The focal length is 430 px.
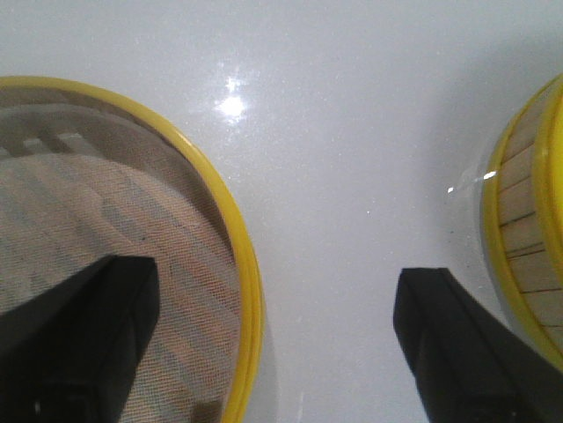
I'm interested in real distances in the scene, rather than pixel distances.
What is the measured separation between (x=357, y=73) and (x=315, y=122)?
4.5cm

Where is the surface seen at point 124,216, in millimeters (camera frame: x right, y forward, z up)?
(-81, 224, -13)

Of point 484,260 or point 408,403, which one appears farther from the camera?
point 484,260

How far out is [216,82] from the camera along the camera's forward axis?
10.95 inches

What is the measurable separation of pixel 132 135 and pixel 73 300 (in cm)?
15.3

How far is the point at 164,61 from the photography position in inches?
11.11

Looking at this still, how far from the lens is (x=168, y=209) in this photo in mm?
223

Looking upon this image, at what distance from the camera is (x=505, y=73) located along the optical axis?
283 mm

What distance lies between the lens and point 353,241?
0.249m

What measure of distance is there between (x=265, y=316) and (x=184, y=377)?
5.3 cm

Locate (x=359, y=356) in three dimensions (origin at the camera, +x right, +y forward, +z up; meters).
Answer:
(0.041, 0.231, -0.088)

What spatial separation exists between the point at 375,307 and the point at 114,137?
0.168 meters

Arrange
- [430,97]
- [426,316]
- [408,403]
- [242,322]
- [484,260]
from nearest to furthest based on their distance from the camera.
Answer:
[426,316] < [242,322] < [408,403] < [484,260] < [430,97]

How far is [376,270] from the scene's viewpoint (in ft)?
0.803

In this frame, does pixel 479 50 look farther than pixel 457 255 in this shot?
Yes

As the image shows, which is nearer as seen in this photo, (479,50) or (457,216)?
(457,216)

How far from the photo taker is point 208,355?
20.4cm

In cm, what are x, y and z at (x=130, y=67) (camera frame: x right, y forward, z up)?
(-9.8, 28.0, 8.0)

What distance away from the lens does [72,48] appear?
0.930ft

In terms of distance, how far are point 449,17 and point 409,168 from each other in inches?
4.54

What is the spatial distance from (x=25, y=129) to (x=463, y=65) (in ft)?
0.868

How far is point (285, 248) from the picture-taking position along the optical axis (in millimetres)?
247

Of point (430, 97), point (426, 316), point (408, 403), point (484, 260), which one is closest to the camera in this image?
point (426, 316)
